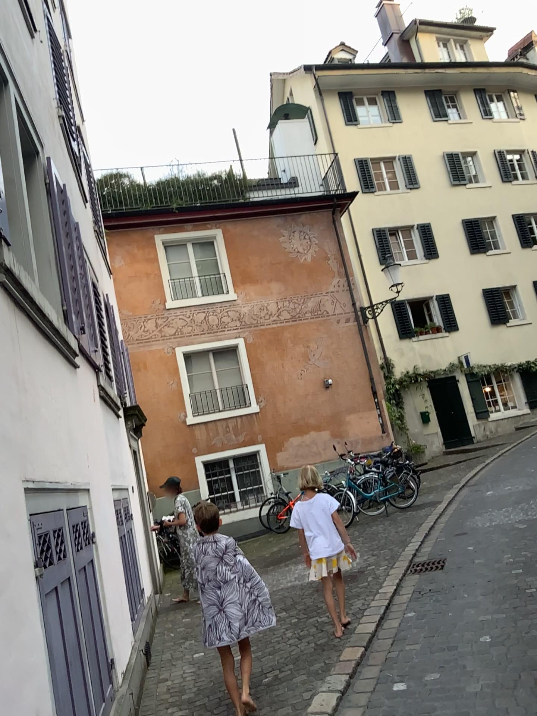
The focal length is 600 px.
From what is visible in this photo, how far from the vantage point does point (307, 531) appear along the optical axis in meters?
4.73

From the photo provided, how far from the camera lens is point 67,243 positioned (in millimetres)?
4352

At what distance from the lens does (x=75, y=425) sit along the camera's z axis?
3.72 metres

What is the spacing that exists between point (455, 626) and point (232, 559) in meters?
1.75

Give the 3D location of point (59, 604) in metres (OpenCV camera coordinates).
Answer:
(-0.93, 1.09, 2.63)

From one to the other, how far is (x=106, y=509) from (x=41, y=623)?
8.20ft

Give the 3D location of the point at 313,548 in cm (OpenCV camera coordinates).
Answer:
(34, 151, 469)

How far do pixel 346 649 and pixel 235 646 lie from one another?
104cm

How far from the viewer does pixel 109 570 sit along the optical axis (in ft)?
14.1

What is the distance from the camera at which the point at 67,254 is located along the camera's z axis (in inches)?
170

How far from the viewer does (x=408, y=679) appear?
359cm

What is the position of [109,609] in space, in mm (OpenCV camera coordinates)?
(-1080, 1709, 4027)

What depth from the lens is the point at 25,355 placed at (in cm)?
262

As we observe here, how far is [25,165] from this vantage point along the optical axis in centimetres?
372

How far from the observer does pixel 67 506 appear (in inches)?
121
